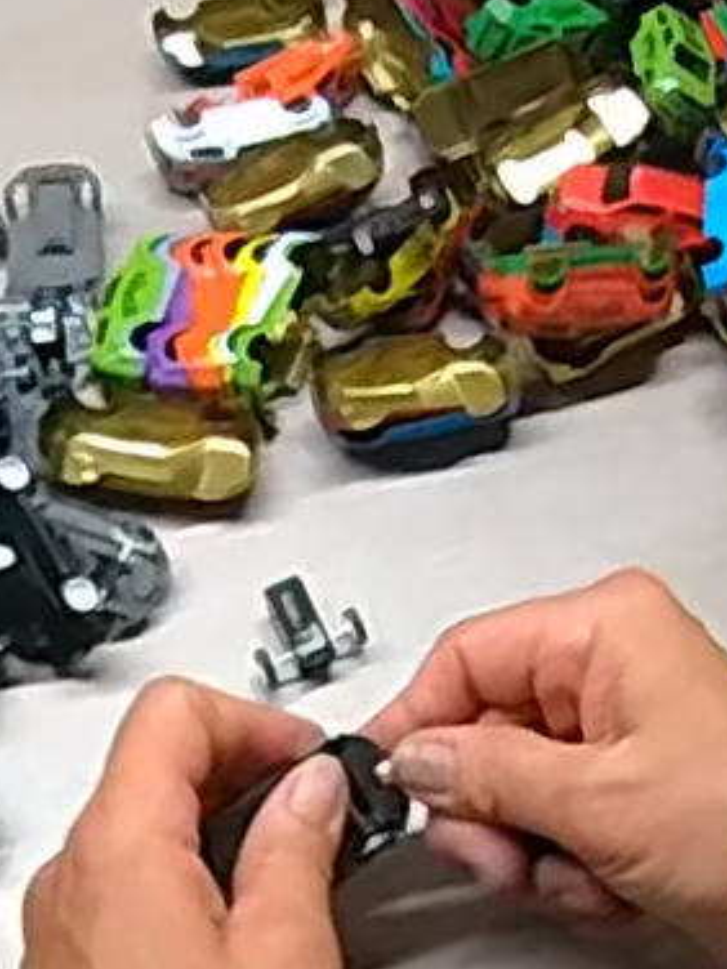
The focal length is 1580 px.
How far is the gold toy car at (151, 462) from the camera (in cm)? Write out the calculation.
Edges: (38, 437), (260, 464)
True span ≈ 6.7 cm
Span in pixels = √((260 − 38)² + (464 − 437)²) = 224 px
Distance from the camera = focal length × true span ÷ span in pixels = 1580 × 6.7 ÷ 224 = 47.3 cm
